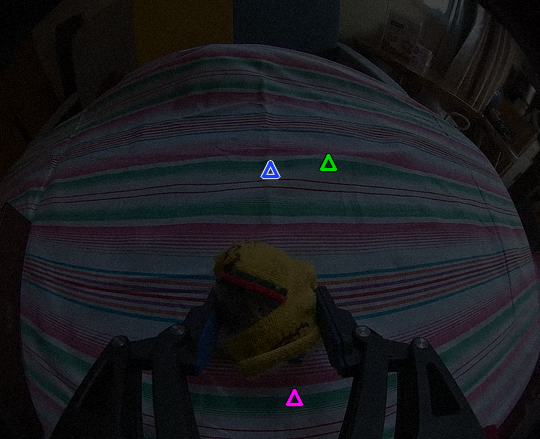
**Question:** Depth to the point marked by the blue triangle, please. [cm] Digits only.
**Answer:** 17.2

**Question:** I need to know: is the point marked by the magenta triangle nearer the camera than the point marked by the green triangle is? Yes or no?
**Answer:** yes

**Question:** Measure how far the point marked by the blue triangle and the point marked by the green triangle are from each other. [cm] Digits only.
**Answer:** 5.5

